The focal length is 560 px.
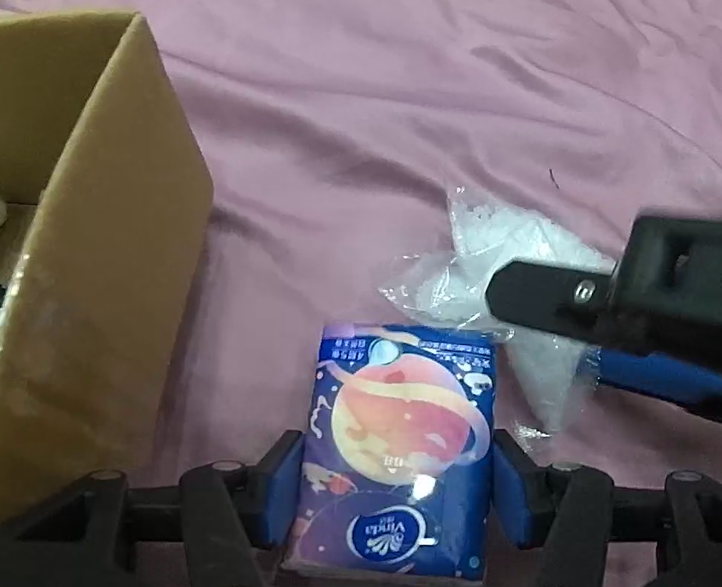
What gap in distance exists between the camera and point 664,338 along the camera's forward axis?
7.0cm

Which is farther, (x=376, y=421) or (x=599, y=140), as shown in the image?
(x=599, y=140)

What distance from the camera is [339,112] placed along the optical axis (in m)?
0.202

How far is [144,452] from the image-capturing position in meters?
0.137

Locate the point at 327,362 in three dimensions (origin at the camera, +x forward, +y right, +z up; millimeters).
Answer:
(144, -9, -18)

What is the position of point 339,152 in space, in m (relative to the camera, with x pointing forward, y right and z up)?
(0.197, -0.008, 0.051)

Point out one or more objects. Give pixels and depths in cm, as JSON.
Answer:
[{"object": "pink cloth", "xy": [441, 61], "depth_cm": 22.6}]

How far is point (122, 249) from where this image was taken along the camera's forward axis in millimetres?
117

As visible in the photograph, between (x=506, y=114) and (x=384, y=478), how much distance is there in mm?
155

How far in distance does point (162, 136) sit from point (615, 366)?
138 millimetres

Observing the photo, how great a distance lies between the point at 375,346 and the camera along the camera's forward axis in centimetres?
14.3

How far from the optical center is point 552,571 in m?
0.064

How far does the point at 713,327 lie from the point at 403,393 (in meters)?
0.085

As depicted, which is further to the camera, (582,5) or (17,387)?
(582,5)

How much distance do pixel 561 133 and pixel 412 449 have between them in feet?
0.483

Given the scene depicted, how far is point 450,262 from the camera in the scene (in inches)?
6.70

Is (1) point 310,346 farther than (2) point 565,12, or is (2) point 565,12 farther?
(2) point 565,12

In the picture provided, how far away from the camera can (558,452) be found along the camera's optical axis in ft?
0.520
